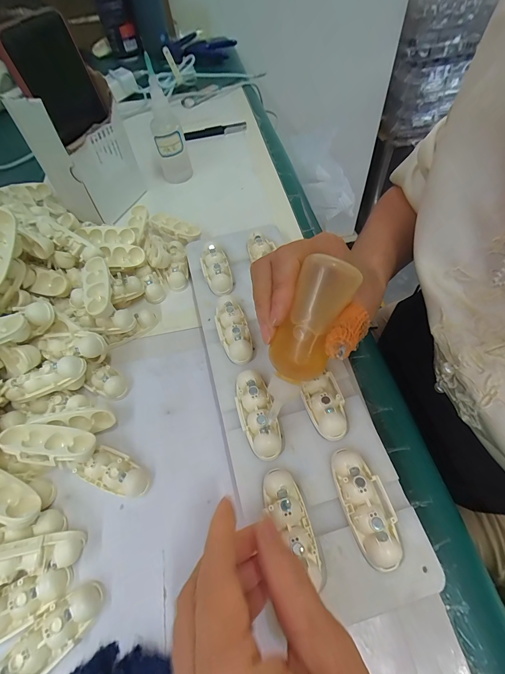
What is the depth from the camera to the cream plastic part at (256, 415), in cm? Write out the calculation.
Opposite edges: (242, 372), (272, 460)
Physical size across the line of sight ≈ 6.3 cm
Size in the image = sqrt((272 - 242)^2 + (460 - 372)^2) = 93 px
Focal length ≈ 320 px
Depth = focal length * physical size / size in the image = 320 * 6.3 / 93 = 21.7 cm
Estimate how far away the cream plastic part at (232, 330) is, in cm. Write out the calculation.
Opposite edges: (224, 296), (243, 364)
Physical size across the line of sight ≈ 5.8 cm
Size in the image = sqrt((243 - 224)^2 + (364 - 296)^2) = 71 px
Depth = focal length * physical size / size in the image = 320 * 5.8 / 71 = 26.1 cm
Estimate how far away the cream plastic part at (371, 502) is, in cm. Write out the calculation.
Opposite edges: (341, 449), (394, 570)
Physical size across the line of sight ≈ 7.7 cm
Size in the image = sqrt((394 - 341)^2 + (570 - 449)^2) = 132 px
Depth = focal length * physical size / size in the image = 320 * 7.7 / 132 = 18.7 cm
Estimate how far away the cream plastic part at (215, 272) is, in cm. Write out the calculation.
Opposite edges: (208, 243), (224, 295)
Physical size across the line of sight ≈ 5.1 cm
Size in the image = sqrt((224 - 208)^2 + (295 - 243)^2) = 54 px
Depth = focal length * physical size / size in the image = 320 * 5.1 / 54 = 30.2 cm
